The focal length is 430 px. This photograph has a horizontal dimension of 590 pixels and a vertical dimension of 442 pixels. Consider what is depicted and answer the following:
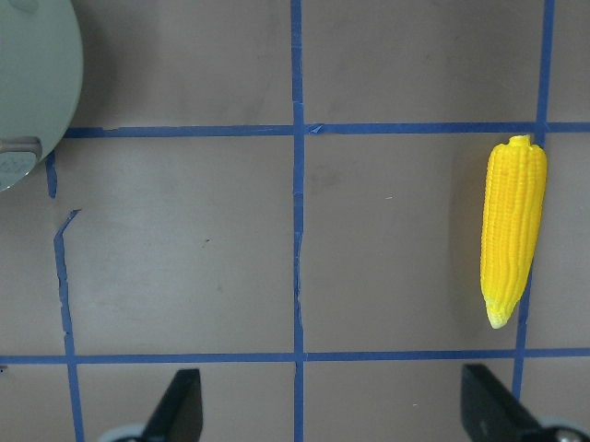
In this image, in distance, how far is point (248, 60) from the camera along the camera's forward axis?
1.327 feet

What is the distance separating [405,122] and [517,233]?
0.147 m

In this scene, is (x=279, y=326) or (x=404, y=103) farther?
(x=279, y=326)

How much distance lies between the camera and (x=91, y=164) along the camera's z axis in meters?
0.421

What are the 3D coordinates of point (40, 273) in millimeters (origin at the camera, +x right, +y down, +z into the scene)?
(-264, 52, 440)

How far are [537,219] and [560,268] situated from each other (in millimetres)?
86

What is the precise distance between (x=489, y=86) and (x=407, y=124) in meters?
0.085

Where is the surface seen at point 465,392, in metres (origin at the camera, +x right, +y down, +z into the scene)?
(0.057, 0.057, 0.143)

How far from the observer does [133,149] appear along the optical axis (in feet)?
1.374

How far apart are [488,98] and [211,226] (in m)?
0.298

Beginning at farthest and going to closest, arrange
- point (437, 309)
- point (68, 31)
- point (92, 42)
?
point (437, 309) → point (92, 42) → point (68, 31)

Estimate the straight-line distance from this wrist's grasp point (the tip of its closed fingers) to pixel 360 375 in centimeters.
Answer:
32.5

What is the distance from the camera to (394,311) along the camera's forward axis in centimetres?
45.0

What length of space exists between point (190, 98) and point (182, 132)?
0.110ft

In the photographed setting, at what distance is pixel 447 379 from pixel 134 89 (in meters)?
0.440

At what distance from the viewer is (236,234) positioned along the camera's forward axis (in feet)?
1.425

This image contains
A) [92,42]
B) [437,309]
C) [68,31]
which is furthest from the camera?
[437,309]

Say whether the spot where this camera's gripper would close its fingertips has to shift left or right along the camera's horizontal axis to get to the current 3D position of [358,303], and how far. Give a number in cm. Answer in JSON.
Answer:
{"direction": "right", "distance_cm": 5.3}

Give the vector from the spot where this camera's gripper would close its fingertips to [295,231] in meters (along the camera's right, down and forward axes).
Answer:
(-0.013, -0.049, 0.274)

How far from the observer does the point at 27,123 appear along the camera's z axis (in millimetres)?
400

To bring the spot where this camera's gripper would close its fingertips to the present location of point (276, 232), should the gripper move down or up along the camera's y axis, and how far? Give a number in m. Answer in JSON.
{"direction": "up", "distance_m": 0.048}

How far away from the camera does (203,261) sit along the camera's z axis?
1.441 feet

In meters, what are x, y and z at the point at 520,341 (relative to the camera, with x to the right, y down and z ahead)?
(0.240, 0.127, 0.456)

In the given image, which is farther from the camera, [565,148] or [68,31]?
[565,148]

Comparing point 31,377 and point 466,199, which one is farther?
point 31,377

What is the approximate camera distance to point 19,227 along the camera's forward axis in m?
0.432

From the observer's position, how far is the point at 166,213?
0.430m
